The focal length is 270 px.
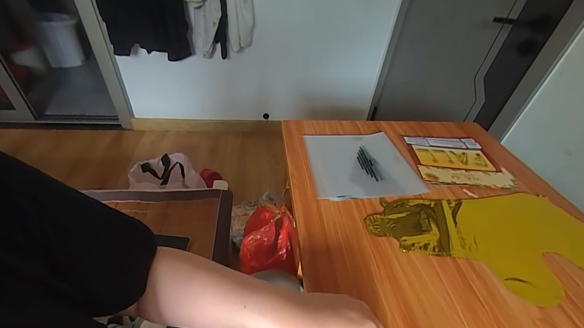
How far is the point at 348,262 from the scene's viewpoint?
38.6 cm

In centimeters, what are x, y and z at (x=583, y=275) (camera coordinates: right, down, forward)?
(44.2, 16.9, 40.4)

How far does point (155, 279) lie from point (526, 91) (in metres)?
1.026

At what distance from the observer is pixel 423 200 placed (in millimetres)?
495

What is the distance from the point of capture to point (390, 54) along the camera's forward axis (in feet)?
5.081

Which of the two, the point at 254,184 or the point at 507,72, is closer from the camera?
the point at 507,72

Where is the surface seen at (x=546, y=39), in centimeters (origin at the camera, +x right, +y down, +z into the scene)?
(69.4, -34.1, 72.6)

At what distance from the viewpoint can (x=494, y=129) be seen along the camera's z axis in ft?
2.851

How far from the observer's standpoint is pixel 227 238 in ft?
3.025

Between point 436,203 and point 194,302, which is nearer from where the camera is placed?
point 194,302

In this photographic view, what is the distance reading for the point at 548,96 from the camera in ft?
2.403

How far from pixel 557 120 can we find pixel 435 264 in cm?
66.3

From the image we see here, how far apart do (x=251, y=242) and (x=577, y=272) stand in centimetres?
56.7

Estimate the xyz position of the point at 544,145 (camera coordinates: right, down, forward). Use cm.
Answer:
(71.3, -5.3, 75.0)

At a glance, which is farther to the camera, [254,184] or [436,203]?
[254,184]

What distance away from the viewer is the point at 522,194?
52.4 centimetres

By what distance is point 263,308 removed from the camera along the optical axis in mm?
282

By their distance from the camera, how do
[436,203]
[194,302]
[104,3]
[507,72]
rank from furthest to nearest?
[104,3]
[507,72]
[436,203]
[194,302]

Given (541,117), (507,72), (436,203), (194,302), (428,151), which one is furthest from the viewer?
(507,72)

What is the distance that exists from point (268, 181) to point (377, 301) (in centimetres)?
156.5

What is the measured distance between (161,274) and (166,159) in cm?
109.2

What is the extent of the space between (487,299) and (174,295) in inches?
16.13

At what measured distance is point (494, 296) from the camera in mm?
361
